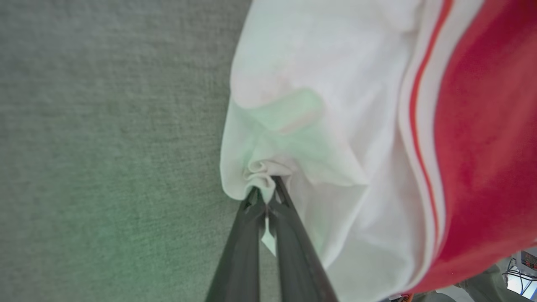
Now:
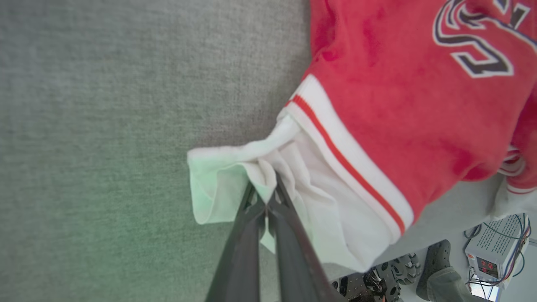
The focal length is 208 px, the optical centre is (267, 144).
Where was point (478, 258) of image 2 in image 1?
[523, 252]
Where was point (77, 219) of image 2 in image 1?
[181, 275]
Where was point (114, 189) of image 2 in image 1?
[210, 254]
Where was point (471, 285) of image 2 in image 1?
[509, 276]
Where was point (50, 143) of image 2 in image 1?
[161, 227]
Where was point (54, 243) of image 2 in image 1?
[163, 290]
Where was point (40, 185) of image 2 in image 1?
[153, 256]
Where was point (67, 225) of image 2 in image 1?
[173, 279]
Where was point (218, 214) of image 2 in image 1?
hidden
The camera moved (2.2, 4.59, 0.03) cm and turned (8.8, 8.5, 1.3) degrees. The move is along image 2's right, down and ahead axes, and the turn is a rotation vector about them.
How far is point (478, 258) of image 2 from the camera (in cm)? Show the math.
Same point in image 1: (523, 252)
Lens distortion: too large to triangulate
Depth by eye: about 86.0 cm
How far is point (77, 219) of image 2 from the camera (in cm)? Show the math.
Same point in image 1: (181, 275)
Lens distortion: too large to triangulate
Depth by eye: about 7.7 cm
